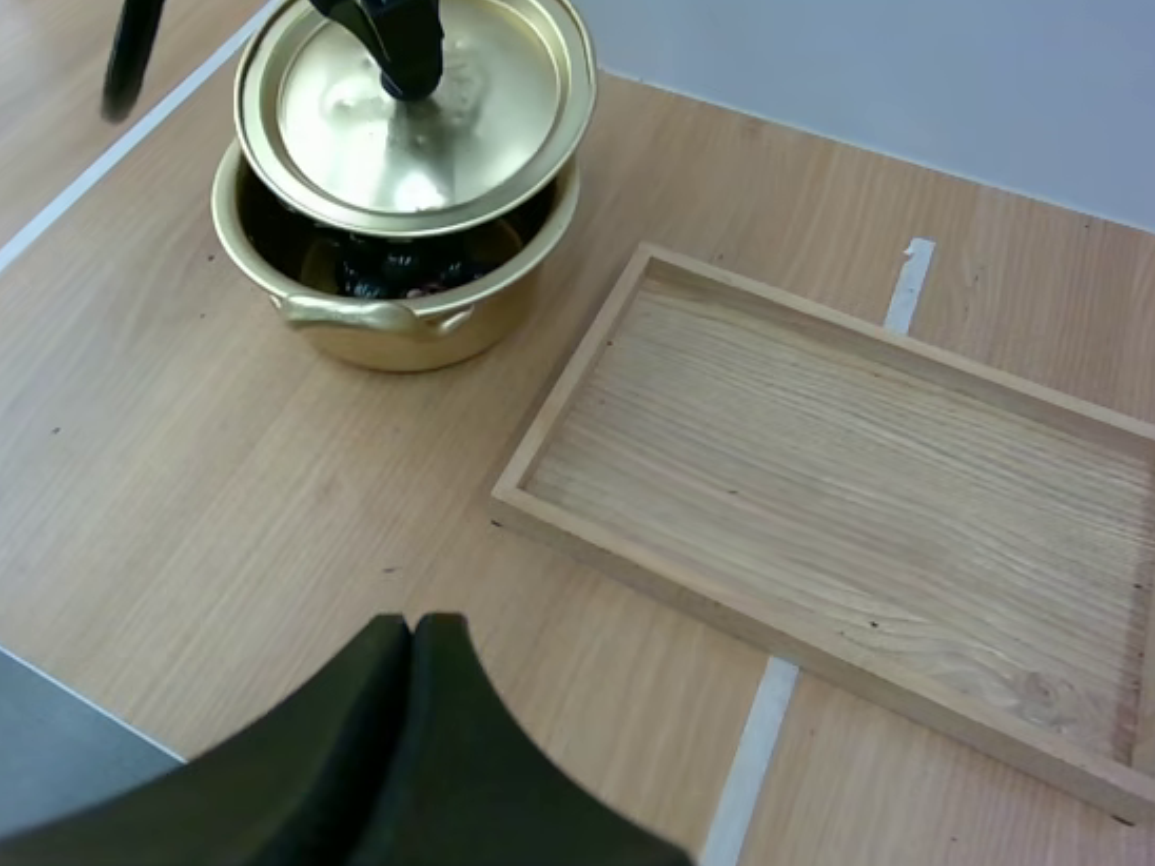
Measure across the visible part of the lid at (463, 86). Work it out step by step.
Actual size ≈ 15.5 cm
Edge pixels: (244, 146), (591, 52)
Size in the image = √((591 - 244)² + (146 - 52)²) = 360 px
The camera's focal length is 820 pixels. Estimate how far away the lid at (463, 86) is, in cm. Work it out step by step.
Distance = focal length × actual size / size in the image = 820 × 15.5 / 360 = 35.3 cm
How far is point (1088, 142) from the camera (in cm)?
41.8
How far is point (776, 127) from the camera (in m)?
0.488
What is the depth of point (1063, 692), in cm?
30.7
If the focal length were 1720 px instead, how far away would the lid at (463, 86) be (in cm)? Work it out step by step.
Distance = focal length × actual size / size in the image = 1720 × 15.5 / 360 = 74.1 cm
